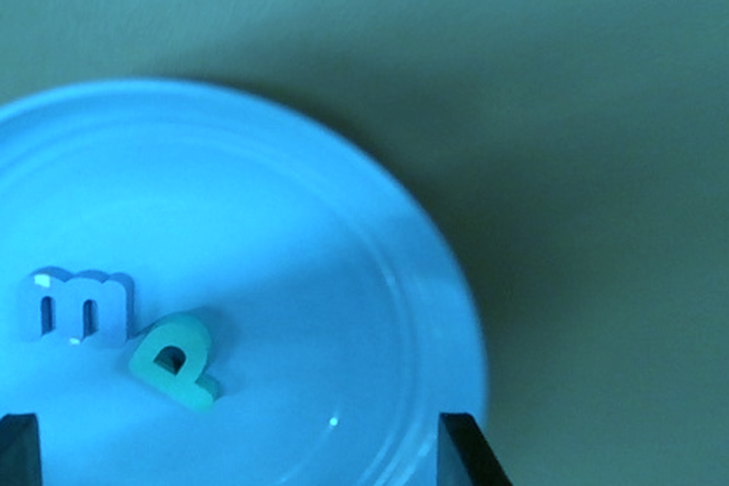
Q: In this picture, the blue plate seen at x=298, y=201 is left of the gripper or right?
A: right
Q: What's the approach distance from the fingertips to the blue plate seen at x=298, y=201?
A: 4 cm
